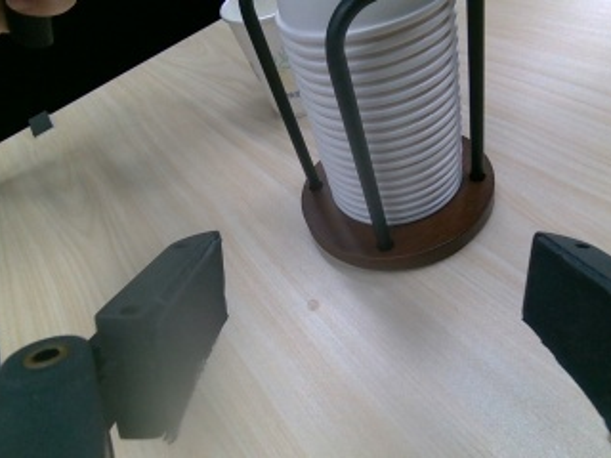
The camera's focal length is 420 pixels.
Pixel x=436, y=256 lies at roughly 19.6 cm from the camera.
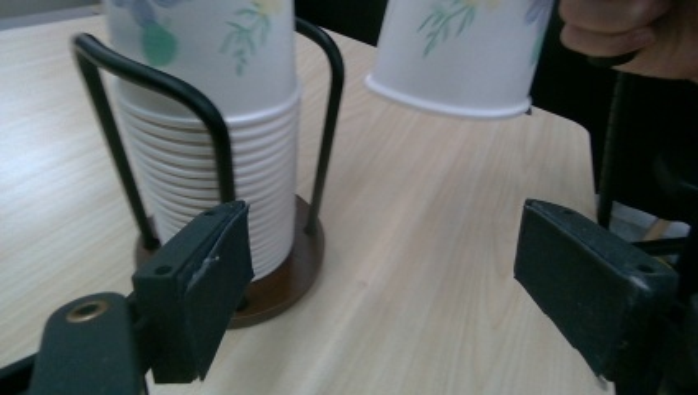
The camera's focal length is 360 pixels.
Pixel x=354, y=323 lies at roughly 20.0 cm from the camera.
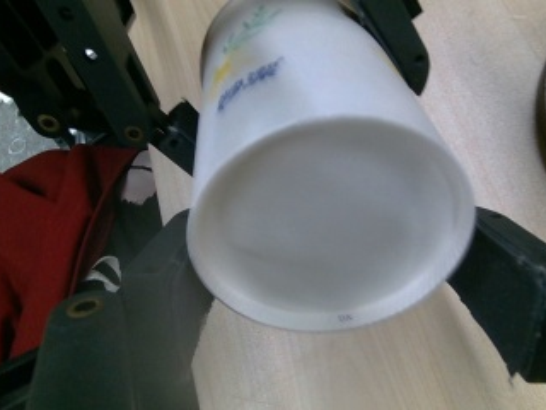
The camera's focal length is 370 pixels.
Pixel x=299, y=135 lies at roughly 5.5 cm from the camera.
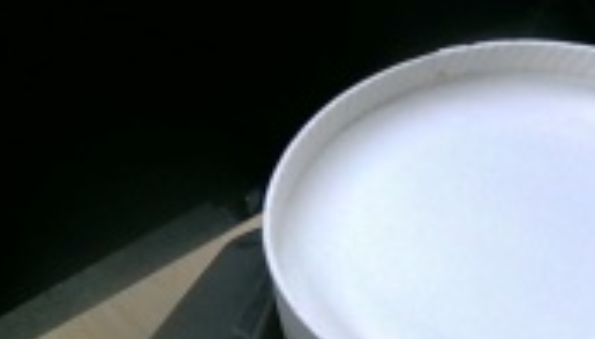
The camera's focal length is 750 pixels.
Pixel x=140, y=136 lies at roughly 81.8 cm from the camera.
